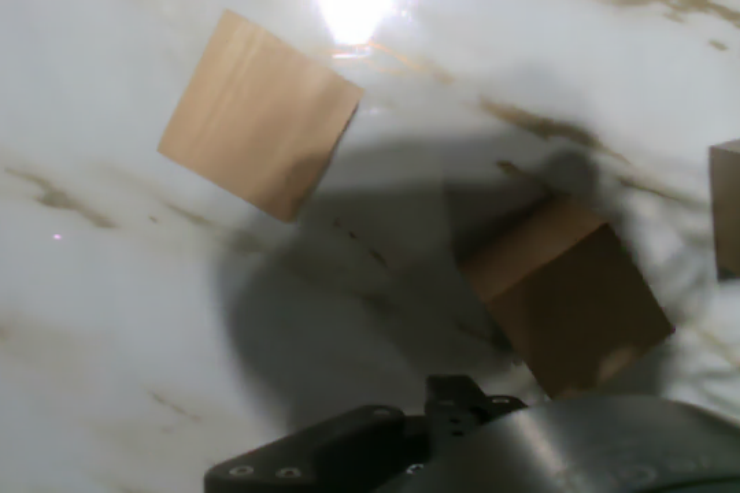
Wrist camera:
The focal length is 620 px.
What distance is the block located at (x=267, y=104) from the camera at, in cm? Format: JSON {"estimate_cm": 23.4}
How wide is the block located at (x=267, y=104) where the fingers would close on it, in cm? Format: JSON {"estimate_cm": 6.0}
